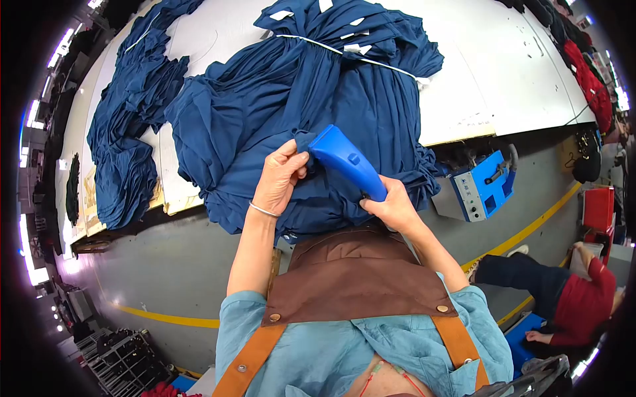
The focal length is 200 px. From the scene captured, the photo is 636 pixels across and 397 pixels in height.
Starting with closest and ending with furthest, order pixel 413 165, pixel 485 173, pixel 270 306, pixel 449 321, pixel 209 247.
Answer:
pixel 449 321 → pixel 270 306 → pixel 413 165 → pixel 485 173 → pixel 209 247

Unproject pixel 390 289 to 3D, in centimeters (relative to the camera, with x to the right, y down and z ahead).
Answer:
(7.4, 11.7, 22.0)

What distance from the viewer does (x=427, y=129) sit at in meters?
0.520

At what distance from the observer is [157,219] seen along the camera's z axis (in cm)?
194.4

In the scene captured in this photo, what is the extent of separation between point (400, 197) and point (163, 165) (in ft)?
2.553

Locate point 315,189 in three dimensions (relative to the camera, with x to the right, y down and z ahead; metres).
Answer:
(-0.026, -0.007, 0.390)

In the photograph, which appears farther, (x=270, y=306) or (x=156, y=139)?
(x=156, y=139)

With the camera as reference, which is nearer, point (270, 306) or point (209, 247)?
point (270, 306)

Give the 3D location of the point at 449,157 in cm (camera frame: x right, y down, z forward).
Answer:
(68.8, -20.3, 100.9)

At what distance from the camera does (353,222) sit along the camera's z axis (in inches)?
20.15

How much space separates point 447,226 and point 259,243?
147.8 cm

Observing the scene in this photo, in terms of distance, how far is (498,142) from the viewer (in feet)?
2.626

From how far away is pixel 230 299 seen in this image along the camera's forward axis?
291mm

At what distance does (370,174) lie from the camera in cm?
30.3

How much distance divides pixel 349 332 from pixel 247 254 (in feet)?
0.708

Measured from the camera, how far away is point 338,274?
25.1cm

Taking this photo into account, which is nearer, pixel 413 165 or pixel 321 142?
pixel 321 142

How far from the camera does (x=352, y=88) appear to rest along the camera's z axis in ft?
1.478

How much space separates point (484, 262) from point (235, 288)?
1699 mm

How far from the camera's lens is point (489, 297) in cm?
121.9

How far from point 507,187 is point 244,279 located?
119.4 centimetres

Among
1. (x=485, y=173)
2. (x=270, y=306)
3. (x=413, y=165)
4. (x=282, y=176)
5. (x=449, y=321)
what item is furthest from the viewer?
(x=485, y=173)

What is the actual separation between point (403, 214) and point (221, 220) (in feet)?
1.307
